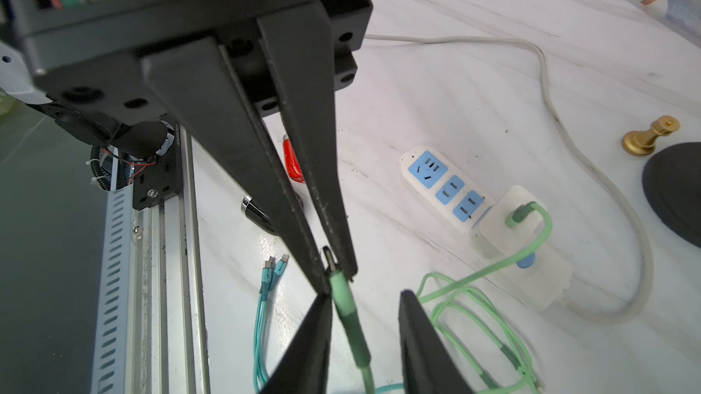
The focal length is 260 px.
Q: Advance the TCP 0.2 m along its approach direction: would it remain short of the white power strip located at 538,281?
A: No
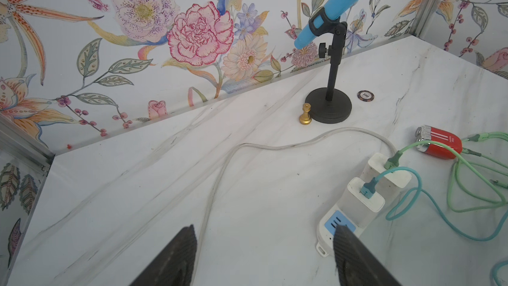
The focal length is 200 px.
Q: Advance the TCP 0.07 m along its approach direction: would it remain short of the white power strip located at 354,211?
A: Yes
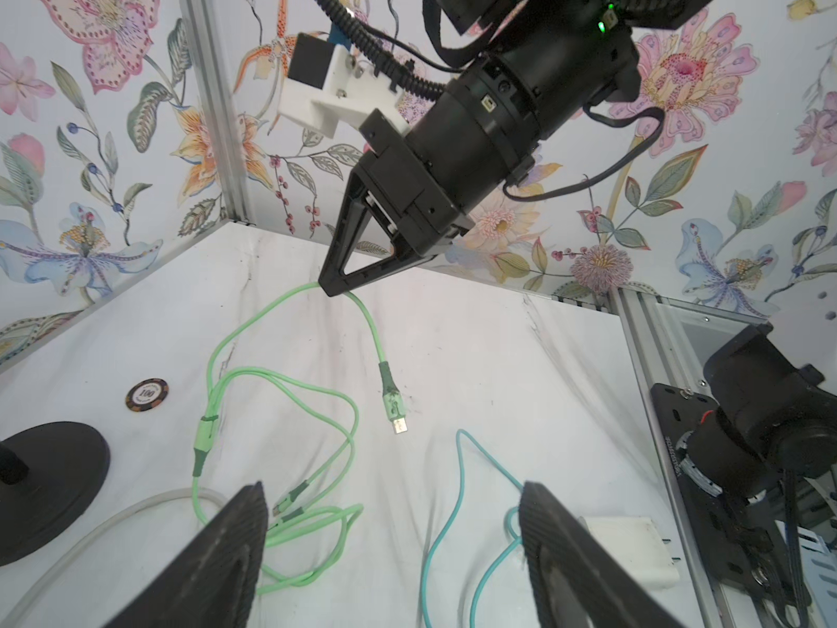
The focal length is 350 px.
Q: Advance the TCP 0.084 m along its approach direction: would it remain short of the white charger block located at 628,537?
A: Yes
